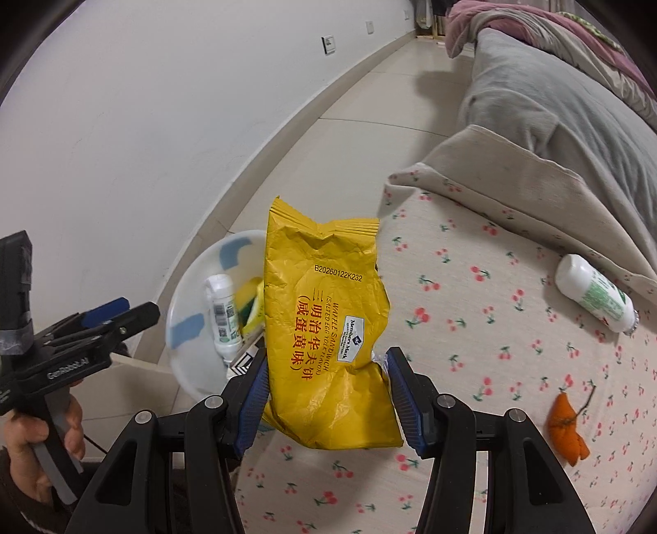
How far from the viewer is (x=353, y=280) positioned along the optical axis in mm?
113

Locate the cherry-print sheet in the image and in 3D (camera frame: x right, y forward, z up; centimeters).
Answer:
(493,329), at (12.5, 16.3, -3.1)

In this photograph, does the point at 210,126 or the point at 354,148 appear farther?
the point at 354,148

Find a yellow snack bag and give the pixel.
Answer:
[329, 329]

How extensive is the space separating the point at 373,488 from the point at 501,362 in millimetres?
132

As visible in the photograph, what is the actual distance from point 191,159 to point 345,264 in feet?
1.978

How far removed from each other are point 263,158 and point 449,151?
2.202ft

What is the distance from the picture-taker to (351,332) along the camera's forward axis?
0.110 metres

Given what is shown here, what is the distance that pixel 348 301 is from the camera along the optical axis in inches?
4.36

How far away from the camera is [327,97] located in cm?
82.1

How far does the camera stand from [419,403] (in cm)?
7.3

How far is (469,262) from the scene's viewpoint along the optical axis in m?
0.186

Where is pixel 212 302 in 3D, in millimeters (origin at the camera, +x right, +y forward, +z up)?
(-138, 275, -16)

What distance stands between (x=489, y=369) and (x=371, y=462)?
0.357ft

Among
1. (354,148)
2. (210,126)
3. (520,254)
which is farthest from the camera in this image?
(354,148)

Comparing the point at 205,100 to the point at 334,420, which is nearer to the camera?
the point at 334,420

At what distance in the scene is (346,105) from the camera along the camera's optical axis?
33.36 inches

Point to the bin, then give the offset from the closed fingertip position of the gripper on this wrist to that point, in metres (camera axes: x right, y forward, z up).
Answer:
(185, 325), offset (-0.173, 0.135, -0.006)

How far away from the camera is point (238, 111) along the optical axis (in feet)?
1.781

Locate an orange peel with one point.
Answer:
(567, 427)

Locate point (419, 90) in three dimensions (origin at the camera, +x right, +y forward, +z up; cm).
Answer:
(40.2, 82.8, 89.7)
